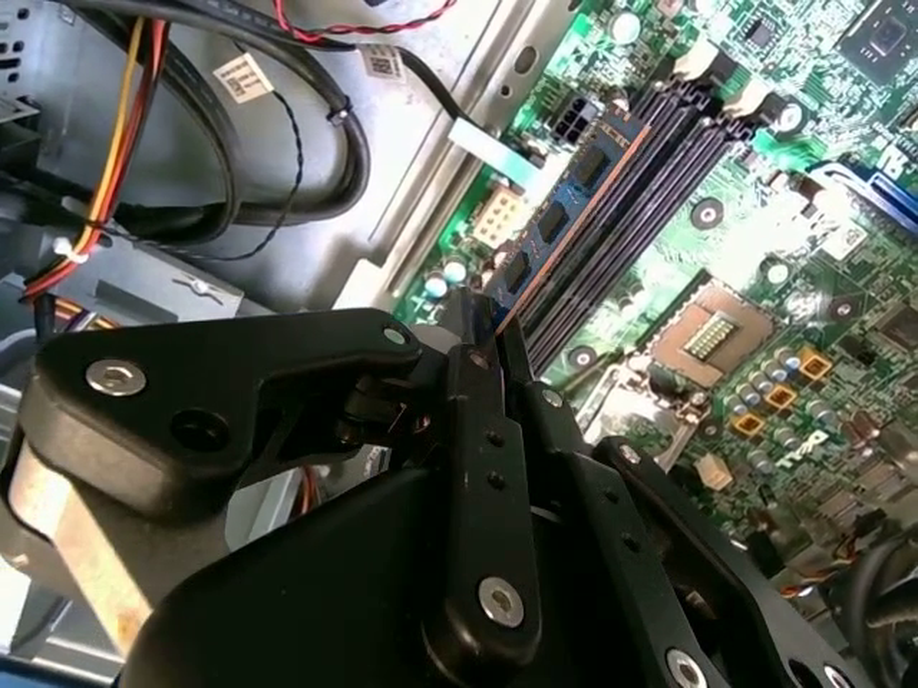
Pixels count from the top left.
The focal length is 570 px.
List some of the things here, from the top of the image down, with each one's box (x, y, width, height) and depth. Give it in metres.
- green computer motherboard: [396, 0, 522, 559], 0.236 m
- black cable: [67, 0, 303, 238], 0.215 m
- yellow wire: [75, 17, 70, 237], 0.150 m
- black RAM slot: [521, 83, 189, 251], 0.186 m
- black RAM slot: [529, 119, 225, 254], 0.195 m
- black cable: [33, 292, 23, 53], 0.181 m
- black cable: [833, 533, 81, 155], 0.230 m

